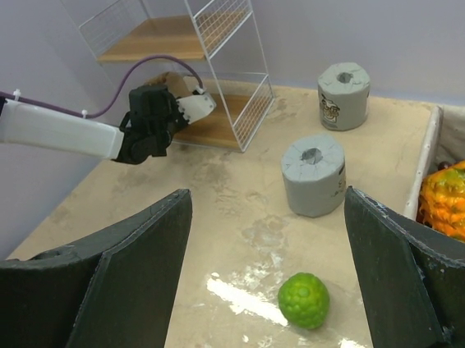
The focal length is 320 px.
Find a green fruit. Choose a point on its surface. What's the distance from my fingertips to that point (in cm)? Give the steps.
Where the fingertips would meet: pixel (266, 194), depth ≈ 14.9 cm
Green fruit: pixel (304, 300), depth ≈ 43.6 cm
Ahead = object depth − fingertip depth = 43.6 − 14.9 = 28.7 cm
Right of the fingertips ≈ 4.9 cm
Down from the fingertips ≈ 17.8 cm
Distance = √(ahead² + right² + down²) = √(28.7² + 4.9² + 17.8²) = 34.1 cm
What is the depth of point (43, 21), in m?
0.699
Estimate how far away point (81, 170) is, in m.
0.837
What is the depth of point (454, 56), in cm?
64.3
